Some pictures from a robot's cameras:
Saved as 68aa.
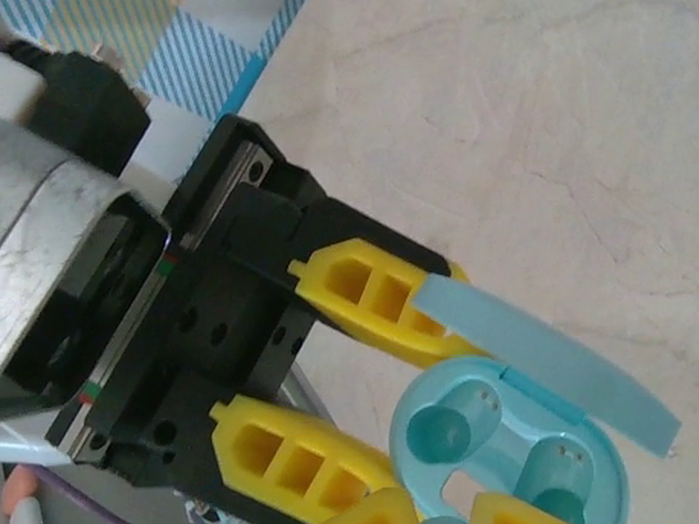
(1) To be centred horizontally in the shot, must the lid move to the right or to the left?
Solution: left
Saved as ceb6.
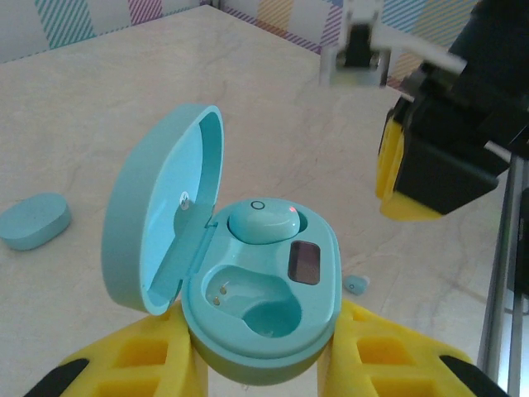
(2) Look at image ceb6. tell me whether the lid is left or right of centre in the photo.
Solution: left
